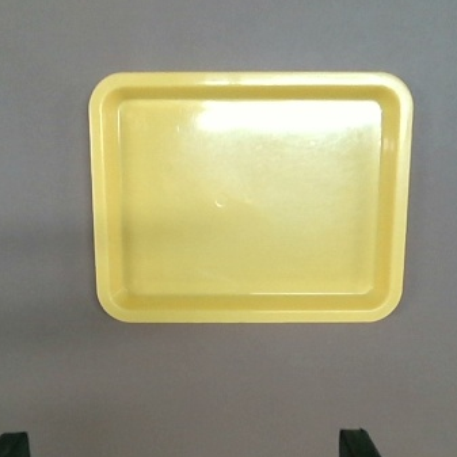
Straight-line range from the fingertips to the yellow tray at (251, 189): 0.435m.
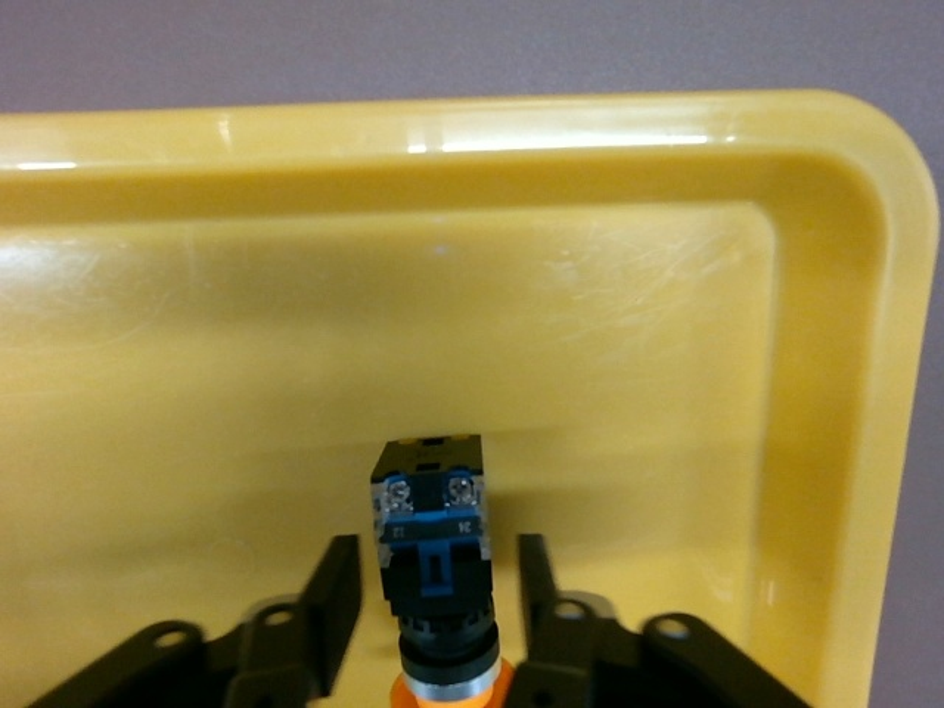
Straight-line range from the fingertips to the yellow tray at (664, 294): 0.102m.
